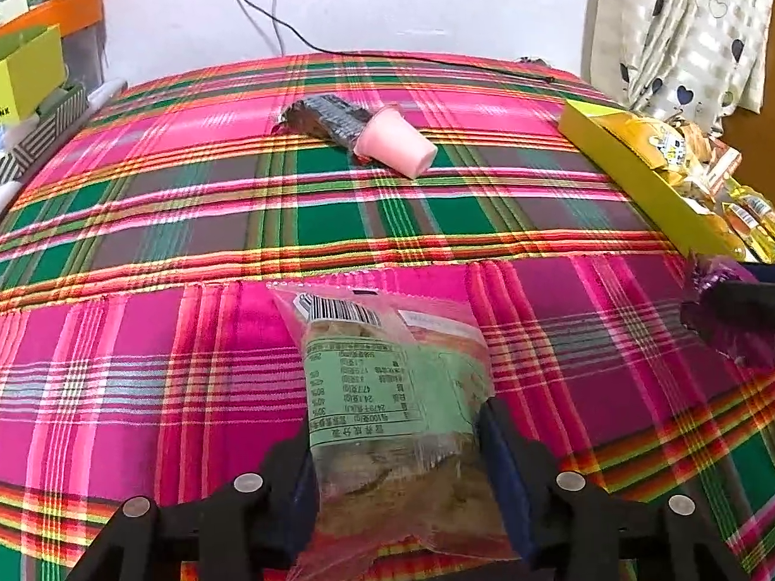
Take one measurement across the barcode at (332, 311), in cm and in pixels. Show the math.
Real size ≈ 2.7 cm
Edge pixels: (296, 305), (380, 321)
Size in pixels = √((380 − 296)² + (321 − 305)²) = 86 px
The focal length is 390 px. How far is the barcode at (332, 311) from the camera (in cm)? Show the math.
Distance from the camera = focal length × real size / size in pixels = 390 × 2.7 / 86 = 12.2 cm
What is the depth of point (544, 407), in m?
0.15
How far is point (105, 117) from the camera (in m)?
0.34
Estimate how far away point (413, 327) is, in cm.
12.2
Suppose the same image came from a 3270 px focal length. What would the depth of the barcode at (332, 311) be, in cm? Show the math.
Distance from the camera = focal length × real size / size in pixels = 3270 × 2.7 / 86 = 102.7 cm
